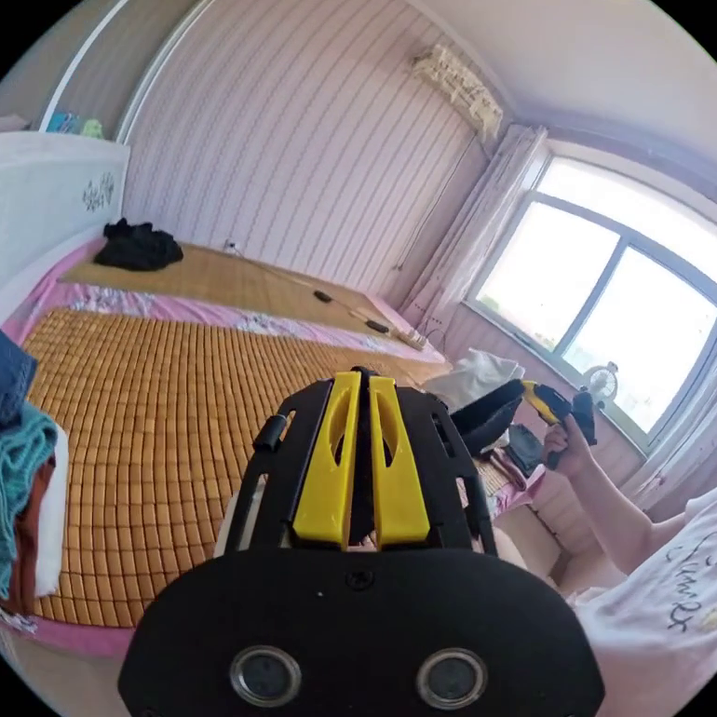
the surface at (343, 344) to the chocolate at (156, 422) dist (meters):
Not found.
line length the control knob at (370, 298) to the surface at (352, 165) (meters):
No control knob visible.
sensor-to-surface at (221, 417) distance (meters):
0.6
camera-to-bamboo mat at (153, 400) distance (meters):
0.6
